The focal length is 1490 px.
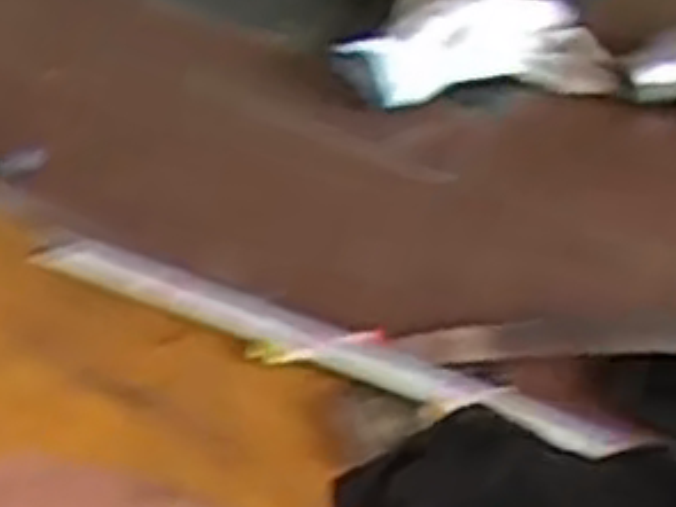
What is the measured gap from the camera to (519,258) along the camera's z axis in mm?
1099

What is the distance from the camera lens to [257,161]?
1.140 metres

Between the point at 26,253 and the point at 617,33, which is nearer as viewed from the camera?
the point at 26,253

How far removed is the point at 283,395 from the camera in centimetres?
95.2

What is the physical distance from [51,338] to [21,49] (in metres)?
0.274

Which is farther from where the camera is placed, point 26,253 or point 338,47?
point 338,47

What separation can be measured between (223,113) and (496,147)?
20.9cm

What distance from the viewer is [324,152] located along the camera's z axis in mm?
1141

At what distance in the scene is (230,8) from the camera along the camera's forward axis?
1.314 meters

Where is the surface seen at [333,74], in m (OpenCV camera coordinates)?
(-0.004, -0.138, 1.157)

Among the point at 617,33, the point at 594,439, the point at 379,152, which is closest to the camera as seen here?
the point at 594,439

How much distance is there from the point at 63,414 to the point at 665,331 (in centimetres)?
38.7

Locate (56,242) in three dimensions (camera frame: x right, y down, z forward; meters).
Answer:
(-0.193, -0.008, 1.011)

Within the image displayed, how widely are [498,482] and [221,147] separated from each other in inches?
31.32

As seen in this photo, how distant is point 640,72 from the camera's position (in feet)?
3.856

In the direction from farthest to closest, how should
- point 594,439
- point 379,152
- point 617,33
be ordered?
point 617,33 → point 379,152 → point 594,439

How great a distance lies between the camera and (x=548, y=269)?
110.1 centimetres

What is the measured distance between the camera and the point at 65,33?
1140 mm

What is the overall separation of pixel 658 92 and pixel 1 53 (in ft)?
1.666

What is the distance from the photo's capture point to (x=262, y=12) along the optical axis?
131.6cm

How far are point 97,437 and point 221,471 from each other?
80 millimetres

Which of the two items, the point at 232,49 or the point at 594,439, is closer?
the point at 594,439

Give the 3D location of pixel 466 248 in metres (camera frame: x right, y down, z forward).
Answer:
(0.092, -0.004, 1.112)
